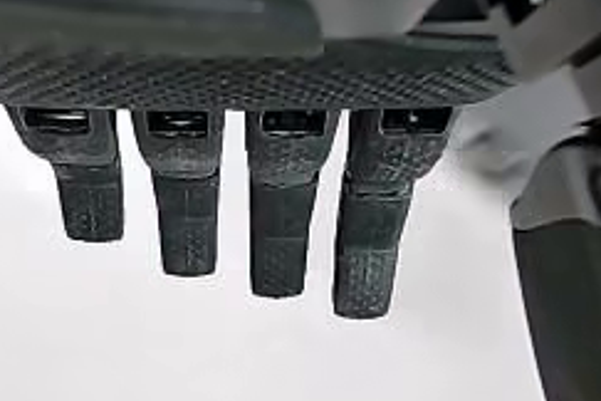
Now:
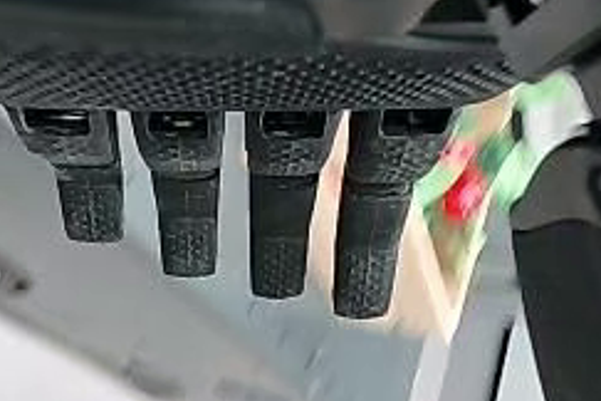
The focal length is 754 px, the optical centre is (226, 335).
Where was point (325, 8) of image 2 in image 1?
on the gripper
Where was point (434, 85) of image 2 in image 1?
on the gripper
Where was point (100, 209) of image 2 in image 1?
on the gripper
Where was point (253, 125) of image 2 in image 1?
on the gripper
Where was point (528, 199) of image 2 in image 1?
on the gripper
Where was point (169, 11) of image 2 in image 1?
on the gripper
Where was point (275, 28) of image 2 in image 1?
on the gripper
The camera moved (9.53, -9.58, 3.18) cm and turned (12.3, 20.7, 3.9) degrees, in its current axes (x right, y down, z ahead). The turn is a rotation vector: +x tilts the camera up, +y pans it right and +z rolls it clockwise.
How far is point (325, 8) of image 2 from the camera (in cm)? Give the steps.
Same point in image 1: it moves with the camera, so can't triangulate
Estimated depth ≈ 5.8 cm
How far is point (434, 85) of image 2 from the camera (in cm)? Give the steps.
Same point in image 1: it moves with the camera, so can't triangulate
Estimated depth ≈ 7.6 cm
